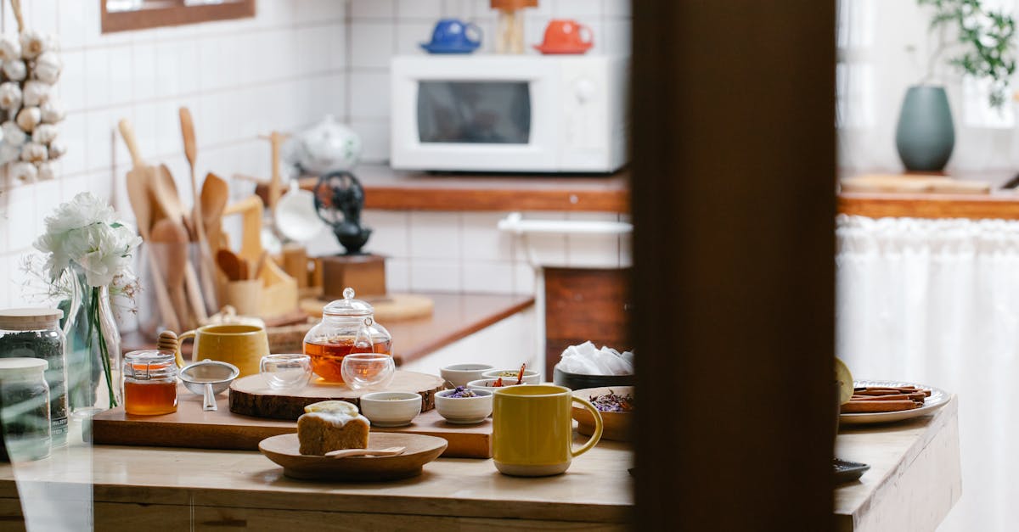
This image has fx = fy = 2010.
**What's the range from the camera to the plate with cinnamon stick at pixel (890, 401)? Roughly is fine. Say it as you would aloud.**
eight feet

**Which is the bigger of the two objects in reality, the flower bouquet in vase at pixel (87, 294) or the wooden spoon at pixel (146, 221)?**
the wooden spoon

**When you look at this photo, can you tell me which of the two, the wooden spoon at pixel (146, 221) or the flower bouquet in vase at pixel (87, 294), is positioned farther away from the camera that took it?**
the wooden spoon

